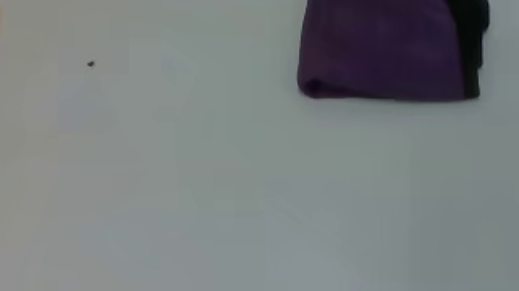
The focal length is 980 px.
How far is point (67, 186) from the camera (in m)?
0.557
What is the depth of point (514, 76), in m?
0.604
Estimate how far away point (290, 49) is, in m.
0.613
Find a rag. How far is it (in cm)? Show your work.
Pixel: (383, 25)
Opposite edges: (304, 15), (489, 15)
Size in the image = 489 - 304 = 185 px
Physical size ≈ 11.6 cm
Distance from the camera = focal length * physical size / size in the image = 980 * 11.6 / 185 = 61.4 cm
